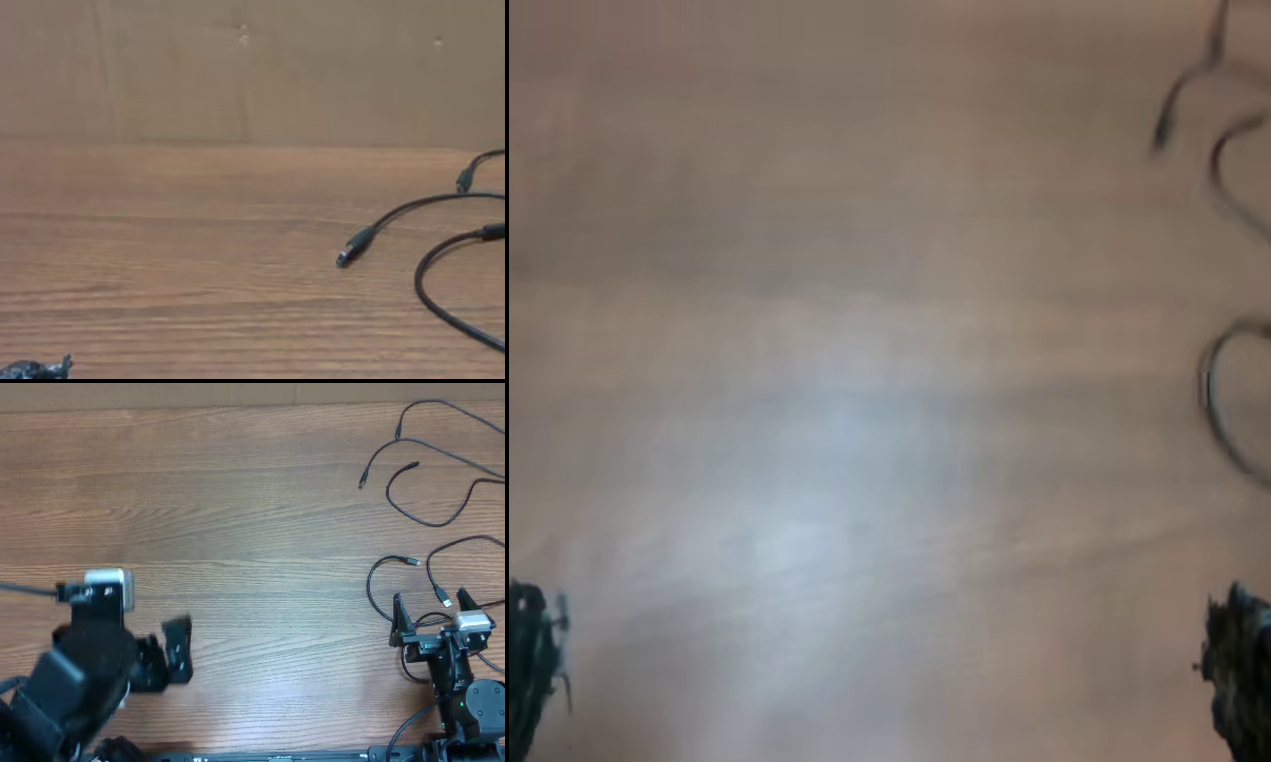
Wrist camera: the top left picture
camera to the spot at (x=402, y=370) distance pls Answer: Approximately 344 millimetres.
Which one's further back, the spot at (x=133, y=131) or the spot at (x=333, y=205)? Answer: The spot at (x=133, y=131).
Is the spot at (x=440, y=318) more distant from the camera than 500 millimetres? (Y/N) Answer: N.
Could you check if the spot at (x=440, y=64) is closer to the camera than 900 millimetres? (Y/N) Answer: Y.
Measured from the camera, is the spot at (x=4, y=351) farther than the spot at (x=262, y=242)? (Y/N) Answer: N.
